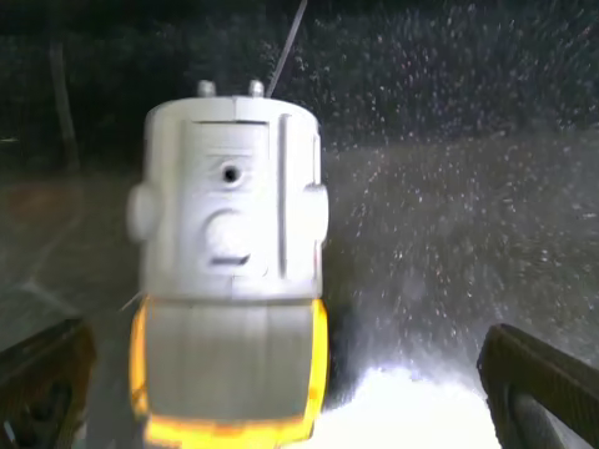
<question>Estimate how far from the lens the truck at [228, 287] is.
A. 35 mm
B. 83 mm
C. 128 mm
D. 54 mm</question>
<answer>B. 83 mm</answer>
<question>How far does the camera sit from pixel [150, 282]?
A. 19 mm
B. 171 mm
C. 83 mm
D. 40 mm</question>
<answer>C. 83 mm</answer>
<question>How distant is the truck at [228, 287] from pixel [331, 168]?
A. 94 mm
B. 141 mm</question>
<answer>A. 94 mm</answer>
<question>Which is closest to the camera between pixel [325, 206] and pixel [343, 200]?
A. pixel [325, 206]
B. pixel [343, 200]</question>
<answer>A. pixel [325, 206]</answer>
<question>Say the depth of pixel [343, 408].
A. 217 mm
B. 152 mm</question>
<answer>B. 152 mm</answer>
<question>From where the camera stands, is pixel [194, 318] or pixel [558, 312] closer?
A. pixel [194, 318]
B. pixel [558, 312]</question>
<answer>A. pixel [194, 318]</answer>
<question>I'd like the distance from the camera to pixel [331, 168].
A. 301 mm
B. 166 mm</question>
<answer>B. 166 mm</answer>
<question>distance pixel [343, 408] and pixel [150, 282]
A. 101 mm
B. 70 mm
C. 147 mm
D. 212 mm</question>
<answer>A. 101 mm</answer>
